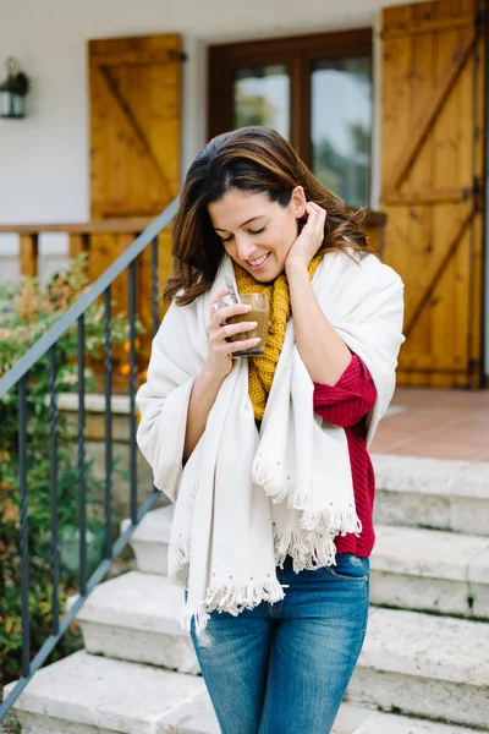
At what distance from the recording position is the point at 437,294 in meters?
5.84

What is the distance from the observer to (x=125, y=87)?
6625 mm

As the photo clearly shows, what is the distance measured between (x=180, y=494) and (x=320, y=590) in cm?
30

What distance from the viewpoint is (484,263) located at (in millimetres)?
5793

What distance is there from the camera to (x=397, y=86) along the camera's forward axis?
5836mm

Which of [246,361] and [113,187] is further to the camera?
[113,187]

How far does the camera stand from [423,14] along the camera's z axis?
571 centimetres

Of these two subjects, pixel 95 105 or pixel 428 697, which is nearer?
pixel 428 697

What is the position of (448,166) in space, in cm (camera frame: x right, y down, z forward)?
(127, -124, 576)

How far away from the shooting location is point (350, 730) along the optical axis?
244cm

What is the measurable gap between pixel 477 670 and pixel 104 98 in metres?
5.26

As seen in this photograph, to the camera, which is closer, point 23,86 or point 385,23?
point 385,23

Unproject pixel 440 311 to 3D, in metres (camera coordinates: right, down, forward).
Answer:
(1.24, -0.35, 5.84)

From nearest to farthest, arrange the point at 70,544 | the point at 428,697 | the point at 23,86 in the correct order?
the point at 428,697 < the point at 70,544 < the point at 23,86

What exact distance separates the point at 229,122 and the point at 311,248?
5.44 metres

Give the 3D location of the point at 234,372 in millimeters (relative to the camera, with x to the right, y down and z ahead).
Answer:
(-18, 9, 1600)

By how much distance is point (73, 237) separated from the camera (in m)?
4.96

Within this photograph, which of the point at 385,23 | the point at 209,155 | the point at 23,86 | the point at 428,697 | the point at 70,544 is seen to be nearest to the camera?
the point at 209,155

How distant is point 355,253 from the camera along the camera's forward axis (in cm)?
167

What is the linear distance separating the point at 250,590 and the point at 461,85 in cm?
482

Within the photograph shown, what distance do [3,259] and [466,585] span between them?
443 centimetres

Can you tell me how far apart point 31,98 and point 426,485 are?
5.13 meters

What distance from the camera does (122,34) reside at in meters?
6.70
